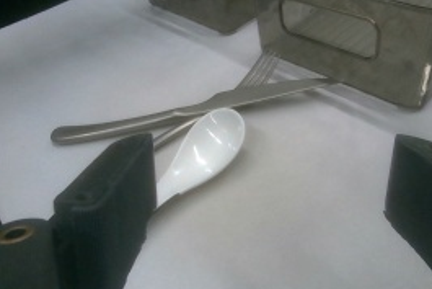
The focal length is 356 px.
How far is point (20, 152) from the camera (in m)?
0.28
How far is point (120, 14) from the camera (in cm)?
43.9
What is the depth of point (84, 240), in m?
0.07
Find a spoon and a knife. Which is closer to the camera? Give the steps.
Spoon: at (204, 151), depth ≈ 23.9 cm
Knife: at (188, 111), depth ≈ 27.3 cm
Comparison: 23.9 < 27.3
Closer to the camera: spoon
